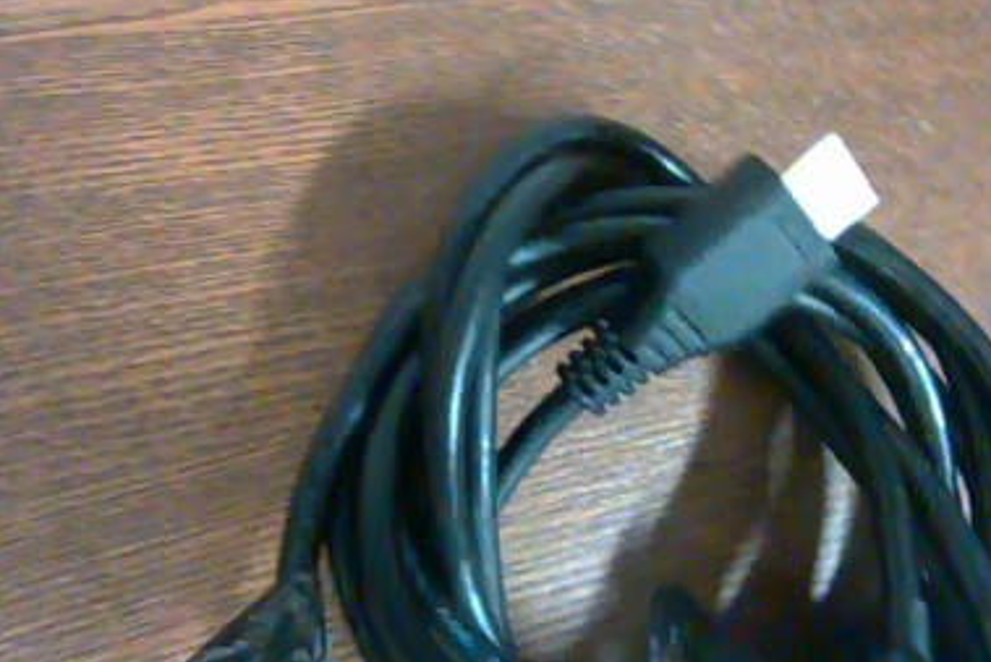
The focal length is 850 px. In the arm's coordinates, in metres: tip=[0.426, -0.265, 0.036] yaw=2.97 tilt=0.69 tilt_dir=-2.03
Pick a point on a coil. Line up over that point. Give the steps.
Coil: pixel (445, 532)
Where the gripper would land: (460, 601)
Gap right in the picture: about -0.002 m
Gap up in the picture: about 0.010 m
Picture right, in the arm's axes = (cos(yaw), sin(yaw)) = (cos(2.97), sin(2.97)) = (-0.985, 0.171)
Picture up, in the arm's axes = (-sin(yaw), cos(yaw)) = (-0.171, -0.985)
Move = gap right * picture right + gap up * picture up = -0.002 * (-0.985, 0.171) + 0.010 * (-0.171, -0.985) = (0.000, -0.010) m
Goal = tip + move = (0.426, -0.265) + (0.000, -0.010) = (0.426, -0.275) m
Distance to move = sqrt(0.000^2 + (-0.010)^2) = 0.010 m
Lined up before the move (within 0.02 m)? 0.010 < 0.02, so yes
